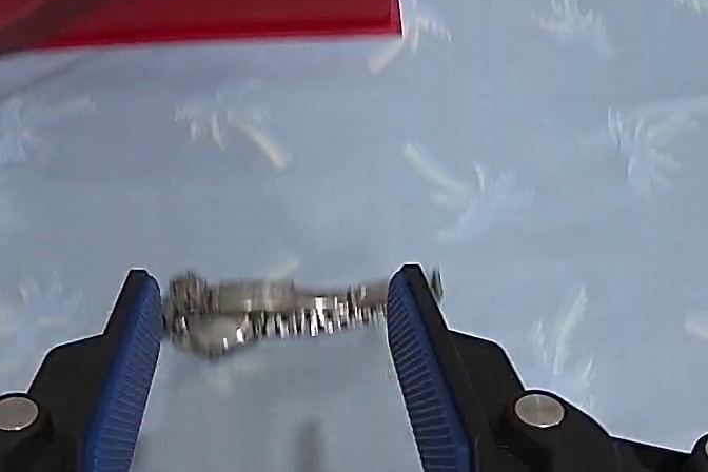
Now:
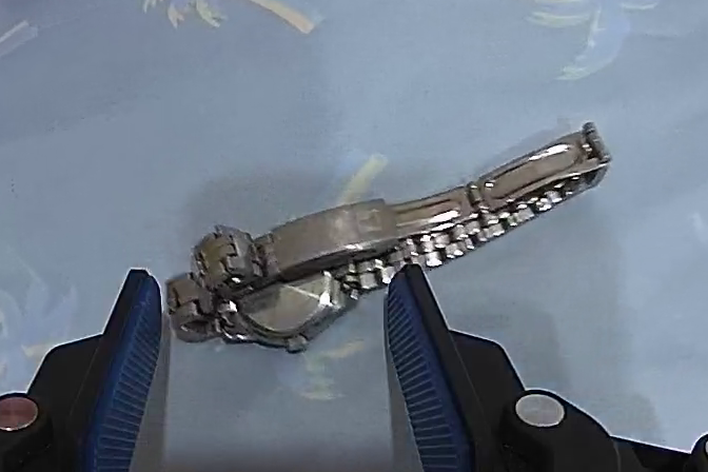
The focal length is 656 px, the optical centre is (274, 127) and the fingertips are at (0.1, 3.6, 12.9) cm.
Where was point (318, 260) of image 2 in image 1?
[244, 309]
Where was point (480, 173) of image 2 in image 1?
[359, 284]
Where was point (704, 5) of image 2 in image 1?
[562, 212]
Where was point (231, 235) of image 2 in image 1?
[195, 279]
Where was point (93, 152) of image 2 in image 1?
[116, 205]
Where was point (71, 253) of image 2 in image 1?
[80, 268]
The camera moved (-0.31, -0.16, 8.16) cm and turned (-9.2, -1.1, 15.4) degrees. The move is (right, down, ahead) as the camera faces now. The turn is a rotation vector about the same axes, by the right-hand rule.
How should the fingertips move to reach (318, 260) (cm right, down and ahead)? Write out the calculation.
In image 1: (244, 309)
Lens distortion: too large to triangulate
Depth by eye ~ 12.8 cm
Right of the camera = (x - centre x) * depth / focal length = (318 - 274) * 12.8 / 656 = 0.9 cm
Down from the camera = (y - centre y) * depth / focal length = (260 - 127) * 12.8 / 656 = 2.6 cm
From the fingertips = (right, down, depth) - fingertips = (0.9, 2.6, 12.8) - (0.1, 3.6, 12.9) = (0.8, -1.0, -0.1) cm
Would the fingertips close on that exact spot? maybe
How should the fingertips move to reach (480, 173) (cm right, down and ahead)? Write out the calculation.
In image 1: (359, 284)
Lens distortion: small
Without the rotation = (359, 284) rotated by (9.2, 1.1, -15.4) degrees = (394, 148)
Disparity in x = 394 - 480 = -86 px
Pixels from centre = 394 - 274 = 120 px
Depth = (focal length * move right - pixels from centre * move ahead) / disparity = (656 * (-0.31) - 120 * 8.16) / (-86) = (-203.36 - 979.2) / (-86) = -1182.56 / (-86) = 13.8 cm
Right of the camera ~ 4.5 cm
Down from the camera ~ 1.0 cm
From the fingertips = (right, down, depth) - fingertips = (4.5, 1.0, 13.8) - (0.1, 3.6, 12.9) = (4.4, -2.6, 0.9) cm
Would the fingertips close on that exact spot? no
